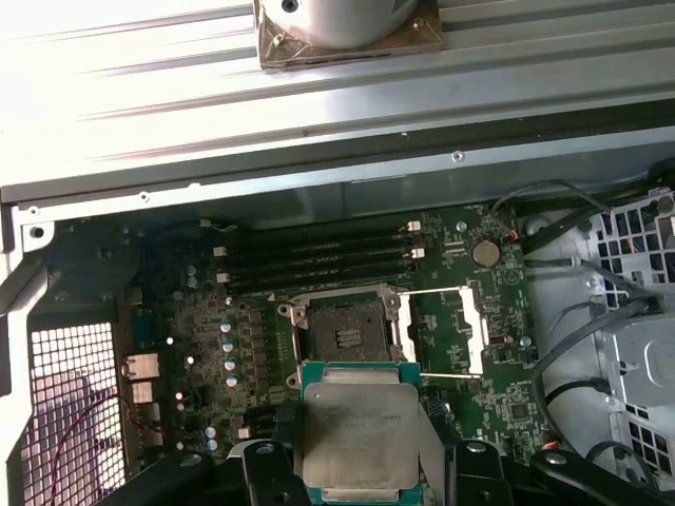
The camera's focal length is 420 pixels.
**Question:** Give the pixel coordinates of the motherboard. Answer absent if you can't see it.
**Answer:** 189,315

**Question:** Is a thin locking lever visible? Yes or no?
**Answer:** Yes.

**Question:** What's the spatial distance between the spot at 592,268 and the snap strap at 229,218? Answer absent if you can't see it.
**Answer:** absent

